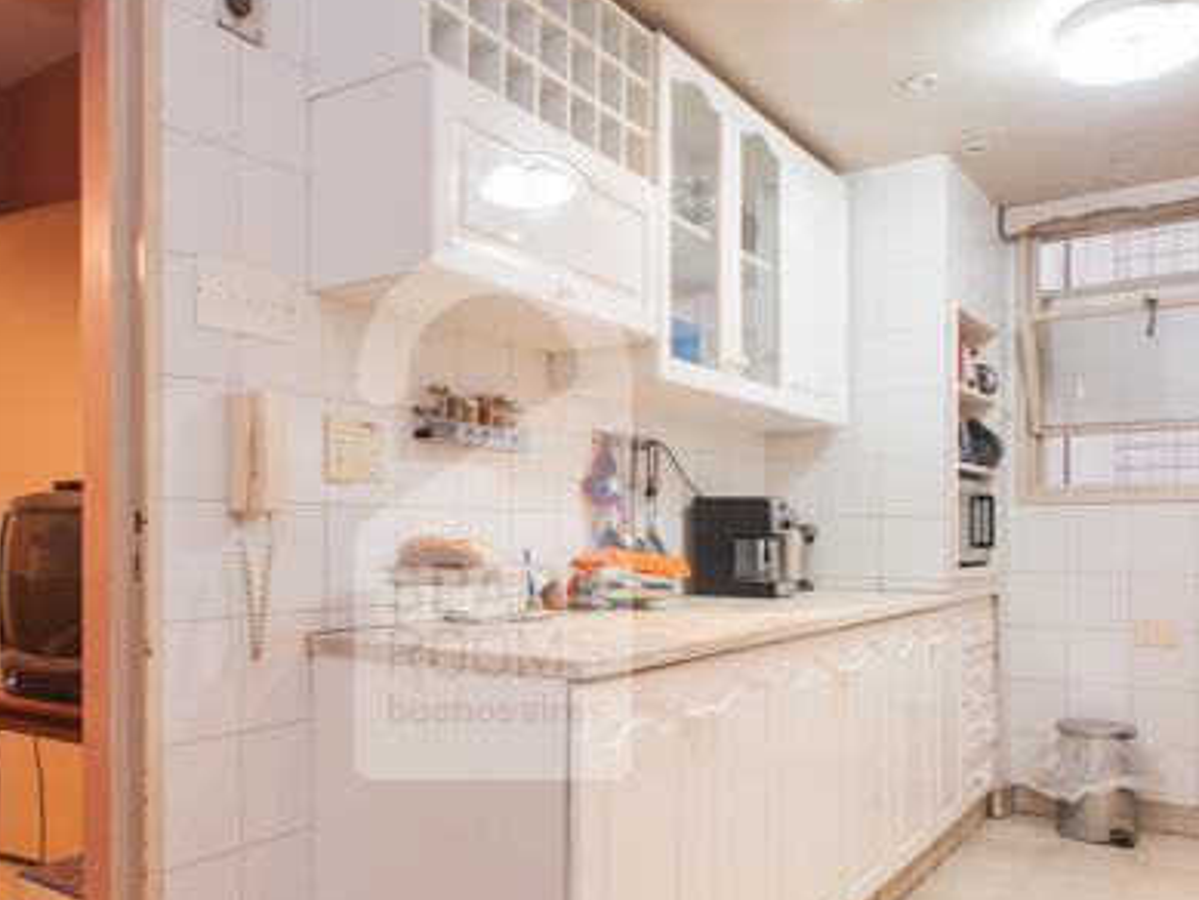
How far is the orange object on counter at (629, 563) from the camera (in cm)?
254.2
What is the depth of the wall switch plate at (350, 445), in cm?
200.4
